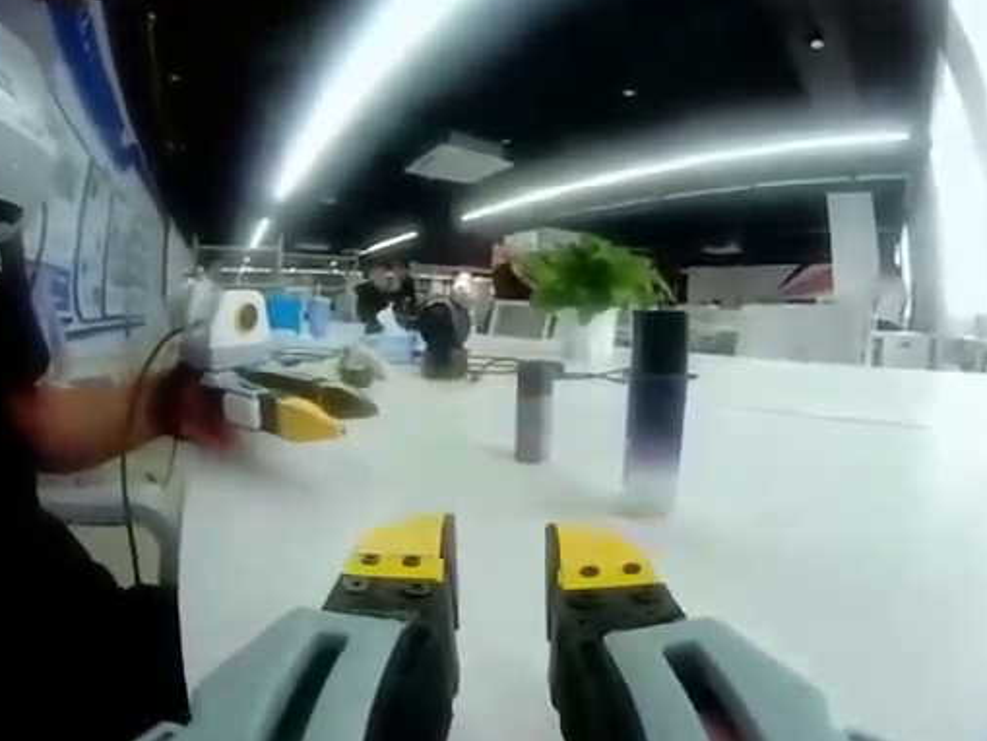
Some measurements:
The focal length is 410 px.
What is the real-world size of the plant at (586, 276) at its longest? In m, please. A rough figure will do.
Around 0.31 m, longest side.
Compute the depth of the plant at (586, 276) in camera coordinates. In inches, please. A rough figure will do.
I'd say 38 in.
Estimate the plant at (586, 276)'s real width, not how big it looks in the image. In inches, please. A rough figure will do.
It's about 7 in across.
